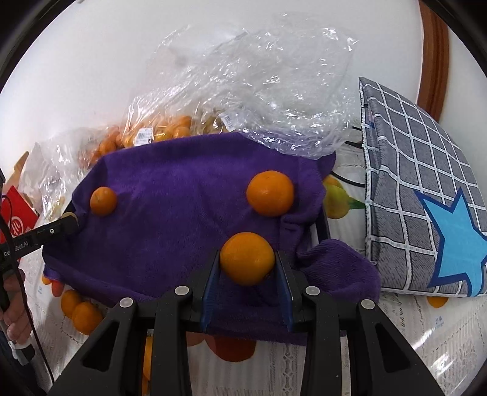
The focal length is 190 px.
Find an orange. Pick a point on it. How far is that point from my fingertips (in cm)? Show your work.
Where the fingertips would meet: pixel (249, 259), depth: about 12.9 cm
Orange: pixel (247, 257), depth: about 10.4 cm
Ahead = object depth - fingertip depth = 10.4 - 12.9 = -2.5 cm
Right of the fingertips: about -0.1 cm
Down from the fingertips: about -0.8 cm
Distance = sqrt(ahead^2 + right^2 + down^2) = sqrt((-2.5)^2 + (-0.1)^2 + (-0.8)^2) = 2.6 cm
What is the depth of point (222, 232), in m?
0.17
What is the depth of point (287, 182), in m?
0.16
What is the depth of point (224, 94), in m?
0.24
